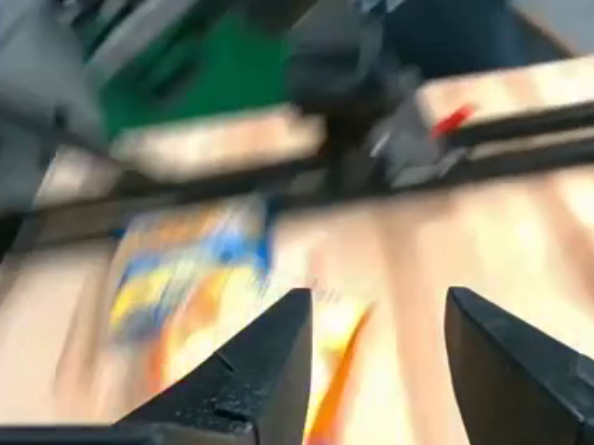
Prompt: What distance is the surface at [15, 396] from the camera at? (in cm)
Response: Approx. 41.3cm

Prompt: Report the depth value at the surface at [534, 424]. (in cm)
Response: Approx. 6.6cm

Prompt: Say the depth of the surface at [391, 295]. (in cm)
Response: Approx. 40.3cm

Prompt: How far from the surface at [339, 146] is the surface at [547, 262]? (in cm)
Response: Approx. 19.3cm

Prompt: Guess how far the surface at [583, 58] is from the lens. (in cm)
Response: Approx. 55.7cm

